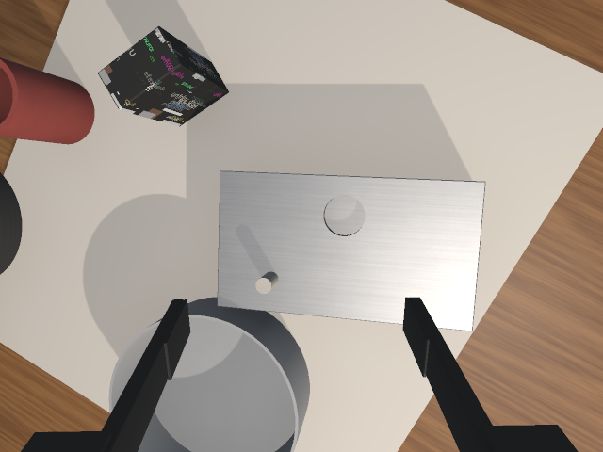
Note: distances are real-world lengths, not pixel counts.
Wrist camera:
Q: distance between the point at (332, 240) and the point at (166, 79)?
4.7 inches
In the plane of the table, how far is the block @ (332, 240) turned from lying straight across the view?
2°
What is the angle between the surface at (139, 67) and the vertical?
90°
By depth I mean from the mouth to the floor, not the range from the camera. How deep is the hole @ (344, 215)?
0.2 inches
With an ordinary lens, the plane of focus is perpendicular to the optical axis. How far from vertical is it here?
78°
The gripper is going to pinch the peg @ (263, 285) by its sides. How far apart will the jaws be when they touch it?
0.3 inches
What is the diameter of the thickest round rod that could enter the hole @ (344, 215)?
0.9 inches
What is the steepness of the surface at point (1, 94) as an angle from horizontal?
90°
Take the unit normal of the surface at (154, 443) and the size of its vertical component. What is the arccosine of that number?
90°
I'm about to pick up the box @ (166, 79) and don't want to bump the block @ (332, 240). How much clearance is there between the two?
1.8 inches
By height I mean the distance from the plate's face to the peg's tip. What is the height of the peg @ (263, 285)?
0.6 inches
